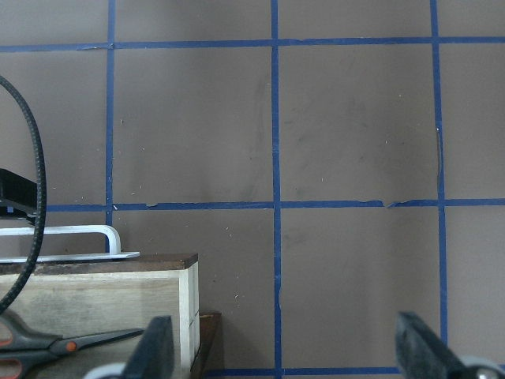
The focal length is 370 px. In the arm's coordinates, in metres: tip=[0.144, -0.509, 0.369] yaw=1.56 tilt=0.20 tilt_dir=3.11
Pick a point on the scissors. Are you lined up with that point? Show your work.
Scissors: pixel (28, 347)
Spot straight below the gripper: (264, 255)
Gap right in the picture ≈ -0.231 m
Gap up in the picture ≈ -0.070 m
Picture right, in the arm's axes = (cos(yaw), sin(yaw)) = (cos(1.56), sin(1.56)) = (0.011, 1.000)
Picture up, in the arm's axes = (-sin(yaw), cos(yaw)) = (-1.000, 0.011)
Move = gap right × picture right + gap up × picture up = -0.231 × (0.011, 1.000) + (-0.070) × (-1.000, 0.011) = (0.067, -0.232) m
New position = tip + move = (0.144, -0.509) + (0.067, -0.232) = (0.211, -0.741) m
Length of the move = √(0.067² + (-0.232)²) = 0.241 m
Lined up (within 0.02 m)? 0.241 ≥ 0.02, so no
